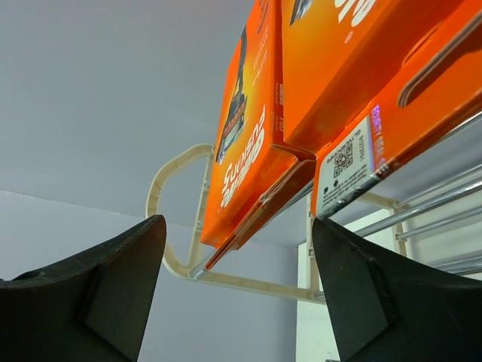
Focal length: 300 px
If I wanted my jaws lined up with the orange pack near x=434, y=93, how far would I slide sideways?
Answer:
39 mm to the right.
Give the depth of the orange pack near x=434, y=93 relative to the camera.
Answer:
54 mm.
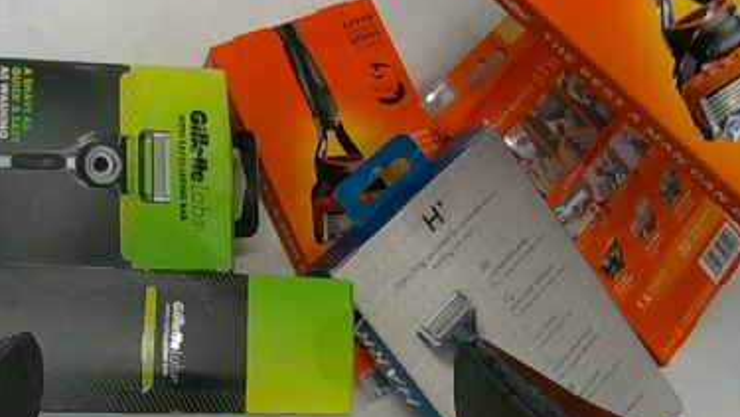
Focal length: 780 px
If I wanted my jaws lined up with the black-and-lime box near x=133, y=340, how far would I slide sideways?
Answer:
49 mm to the left.
Give the depth of the orange pack near x=725, y=16 relative to the camera.
Answer:
289 mm.
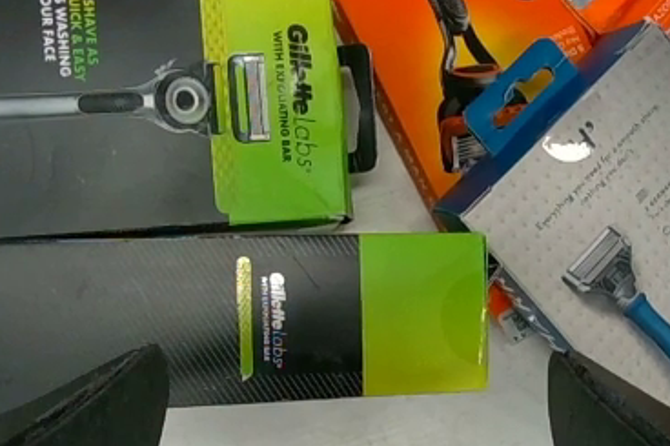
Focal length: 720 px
If I wanted my jaws lined up with the black-and-lime box near x=93, y=102, how far would I slide sideways?
Answer:
104 mm to the left.
Give the depth of the black-and-lime box near x=93, y=102 relative to the camera.
Answer:
263 mm.
